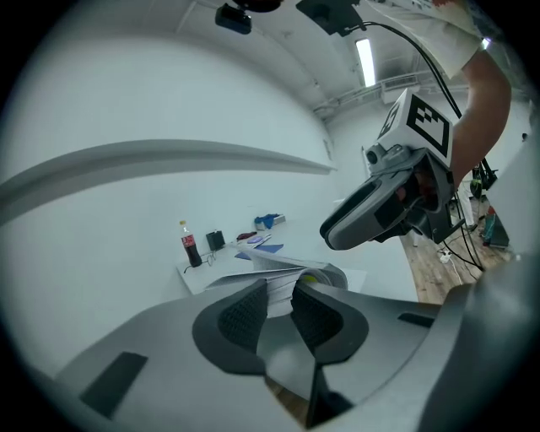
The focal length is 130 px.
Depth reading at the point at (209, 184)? 0.93m, roughly.
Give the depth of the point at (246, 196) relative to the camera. That's 1.19m.
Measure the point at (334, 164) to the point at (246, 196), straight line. Around 3.30m.
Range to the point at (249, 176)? It's roughly 1.24m from the lens.
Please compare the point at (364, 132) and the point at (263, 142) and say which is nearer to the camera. The point at (263, 142) is closest.
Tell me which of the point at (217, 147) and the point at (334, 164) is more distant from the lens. The point at (334, 164) is further.
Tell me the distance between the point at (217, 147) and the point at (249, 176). About 0.43m.
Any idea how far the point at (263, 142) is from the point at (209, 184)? Looks like 0.73m.
